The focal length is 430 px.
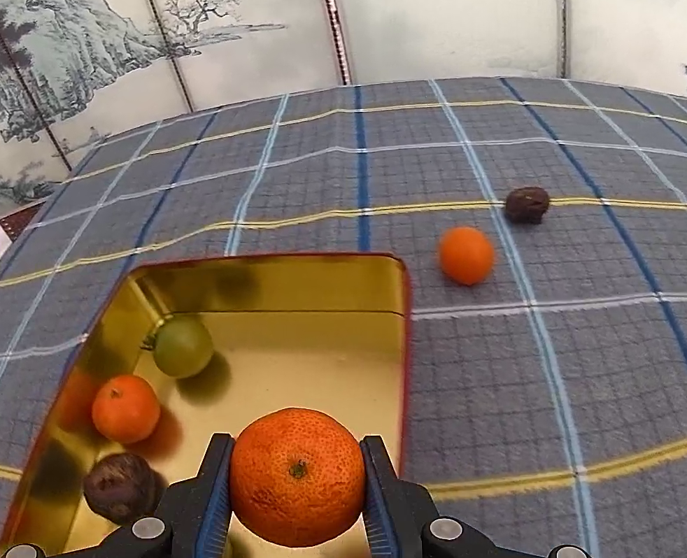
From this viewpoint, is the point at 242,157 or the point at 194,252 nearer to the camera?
the point at 194,252

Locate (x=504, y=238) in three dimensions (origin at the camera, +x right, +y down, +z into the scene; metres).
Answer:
(0.117, -0.031, 0.297)

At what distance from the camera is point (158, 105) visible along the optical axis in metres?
1.082

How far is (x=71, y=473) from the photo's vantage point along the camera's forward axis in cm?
18.4

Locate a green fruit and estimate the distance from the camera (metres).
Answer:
[185,347], 0.227 metres

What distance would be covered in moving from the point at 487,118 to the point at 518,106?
63mm

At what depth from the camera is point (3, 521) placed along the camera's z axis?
0.573 ft

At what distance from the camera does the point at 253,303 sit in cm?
26.7

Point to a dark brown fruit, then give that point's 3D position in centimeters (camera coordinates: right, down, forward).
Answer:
(119, 487), at (-10.8, 10.0, 17.0)

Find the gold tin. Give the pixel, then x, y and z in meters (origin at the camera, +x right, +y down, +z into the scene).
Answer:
[293,365], at (-0.028, 0.049, 0.242)

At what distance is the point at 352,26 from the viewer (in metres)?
0.783

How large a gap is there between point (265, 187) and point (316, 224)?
83mm

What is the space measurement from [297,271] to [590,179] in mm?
289

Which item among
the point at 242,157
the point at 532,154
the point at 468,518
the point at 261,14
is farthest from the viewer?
the point at 261,14

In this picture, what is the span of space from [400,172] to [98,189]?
0.372m

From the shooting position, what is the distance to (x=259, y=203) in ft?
1.204

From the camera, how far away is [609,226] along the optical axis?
0.968 ft

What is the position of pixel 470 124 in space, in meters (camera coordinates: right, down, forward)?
(0.142, -0.173, 0.441)

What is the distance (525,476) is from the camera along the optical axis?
6.95 inches

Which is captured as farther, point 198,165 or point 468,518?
point 198,165

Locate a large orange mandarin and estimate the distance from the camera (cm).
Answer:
(296,477), 8.6 cm
